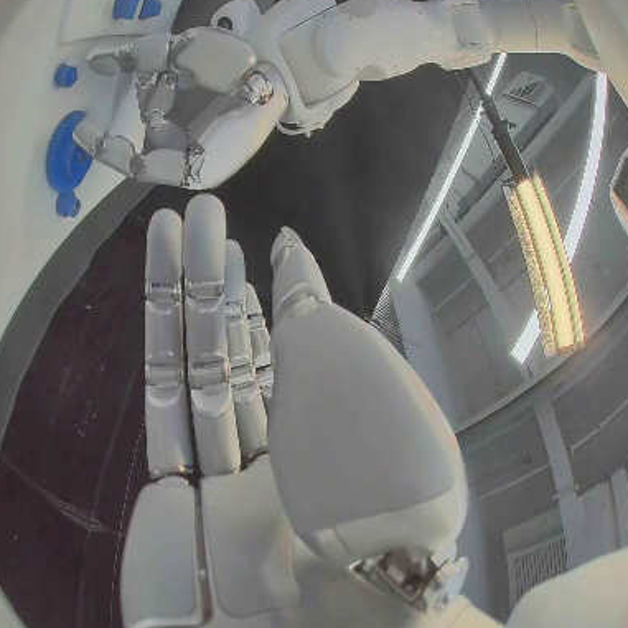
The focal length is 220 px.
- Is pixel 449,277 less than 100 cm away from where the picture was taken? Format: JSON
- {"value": false}
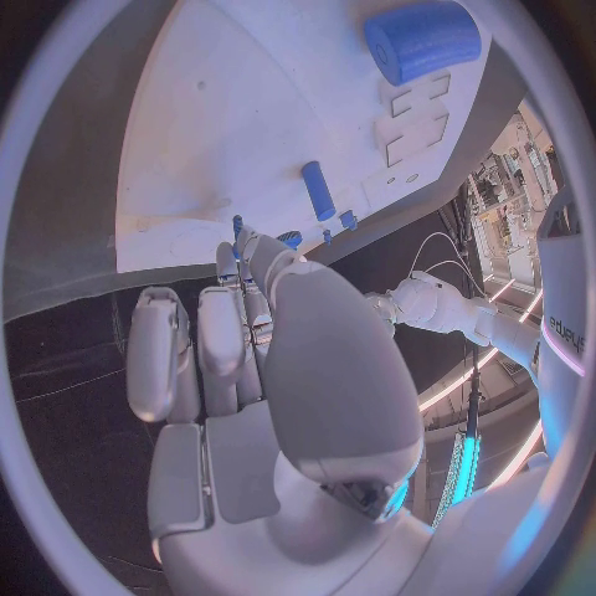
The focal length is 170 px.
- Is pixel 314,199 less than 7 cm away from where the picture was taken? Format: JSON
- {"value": false}
